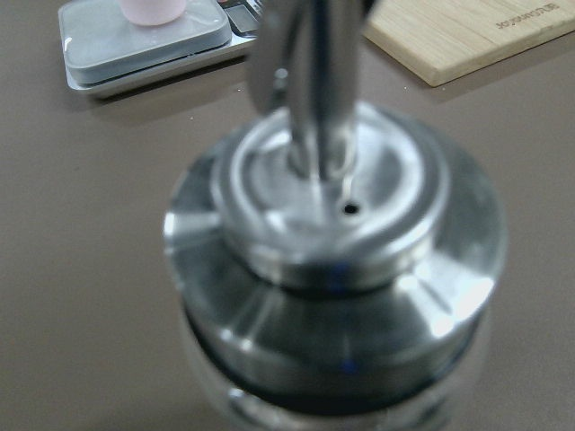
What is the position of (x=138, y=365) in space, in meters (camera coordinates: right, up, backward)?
(-0.079, -0.079, -0.219)

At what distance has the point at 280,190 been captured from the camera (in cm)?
12.4

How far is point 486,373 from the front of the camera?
0.661 ft

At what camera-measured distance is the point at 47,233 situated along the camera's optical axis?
0.281 m

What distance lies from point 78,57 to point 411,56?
0.283 metres

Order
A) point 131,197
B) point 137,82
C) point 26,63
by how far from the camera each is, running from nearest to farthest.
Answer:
point 131,197
point 137,82
point 26,63

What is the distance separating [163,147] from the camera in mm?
327

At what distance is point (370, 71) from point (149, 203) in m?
0.221

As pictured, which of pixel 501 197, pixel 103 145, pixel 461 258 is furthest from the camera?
pixel 103 145

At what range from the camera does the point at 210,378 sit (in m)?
0.211

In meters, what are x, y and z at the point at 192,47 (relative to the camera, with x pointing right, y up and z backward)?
(-0.084, 0.147, -0.365)

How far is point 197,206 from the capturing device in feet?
0.456

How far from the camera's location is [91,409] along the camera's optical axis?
0.206 m

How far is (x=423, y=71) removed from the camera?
34.6 cm

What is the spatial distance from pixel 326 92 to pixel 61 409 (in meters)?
0.208

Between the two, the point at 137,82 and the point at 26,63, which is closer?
the point at 137,82

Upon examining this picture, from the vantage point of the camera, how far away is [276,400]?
13.1 centimetres

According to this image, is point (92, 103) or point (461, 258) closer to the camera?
point (461, 258)

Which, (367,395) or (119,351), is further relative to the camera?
(119,351)

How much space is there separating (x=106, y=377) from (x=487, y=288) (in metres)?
0.189

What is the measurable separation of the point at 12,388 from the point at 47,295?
5.4 centimetres

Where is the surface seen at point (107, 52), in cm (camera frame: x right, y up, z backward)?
(-15.4, 13.7, -35.2)

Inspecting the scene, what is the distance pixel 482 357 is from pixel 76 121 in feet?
1.153
